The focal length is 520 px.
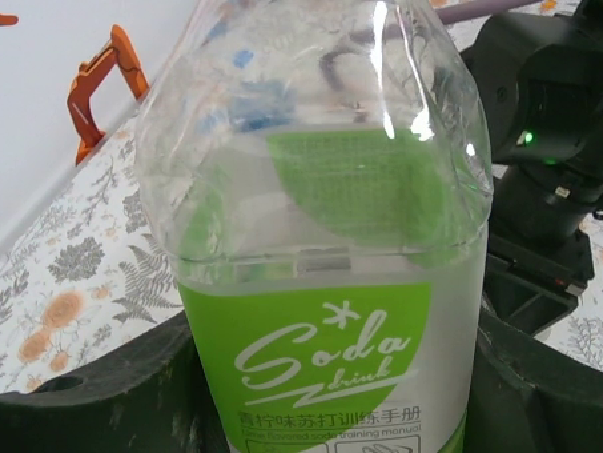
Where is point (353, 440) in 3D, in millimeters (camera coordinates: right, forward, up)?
(9, 92, -38)

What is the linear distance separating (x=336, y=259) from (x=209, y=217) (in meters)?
0.019

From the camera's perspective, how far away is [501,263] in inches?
12.22

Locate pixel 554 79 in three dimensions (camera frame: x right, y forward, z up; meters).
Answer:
(0.111, 0.220, 0.065)

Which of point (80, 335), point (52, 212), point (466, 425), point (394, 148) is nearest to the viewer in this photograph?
point (394, 148)

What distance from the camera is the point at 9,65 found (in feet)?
2.012

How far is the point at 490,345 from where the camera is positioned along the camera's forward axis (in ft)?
0.302

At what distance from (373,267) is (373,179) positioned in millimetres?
13

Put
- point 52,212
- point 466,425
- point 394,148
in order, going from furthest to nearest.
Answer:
point 52,212, point 466,425, point 394,148

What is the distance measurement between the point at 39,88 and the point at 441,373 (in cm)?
68.6

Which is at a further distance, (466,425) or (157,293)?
(157,293)

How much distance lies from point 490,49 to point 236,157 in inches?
7.57

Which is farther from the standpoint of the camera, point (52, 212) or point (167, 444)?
point (52, 212)

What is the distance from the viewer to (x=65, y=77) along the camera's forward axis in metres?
0.676

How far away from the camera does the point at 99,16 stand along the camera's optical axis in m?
0.697

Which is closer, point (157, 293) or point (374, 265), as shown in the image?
point (374, 265)

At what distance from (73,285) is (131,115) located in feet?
0.897

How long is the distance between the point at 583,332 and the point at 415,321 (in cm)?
37.5

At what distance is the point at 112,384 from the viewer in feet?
0.259

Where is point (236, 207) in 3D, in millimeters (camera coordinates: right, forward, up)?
(-9, 75, 3)

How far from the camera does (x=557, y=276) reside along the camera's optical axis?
0.307m

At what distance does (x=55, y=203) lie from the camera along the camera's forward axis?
64.2 centimetres

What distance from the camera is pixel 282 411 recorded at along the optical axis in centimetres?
8.9
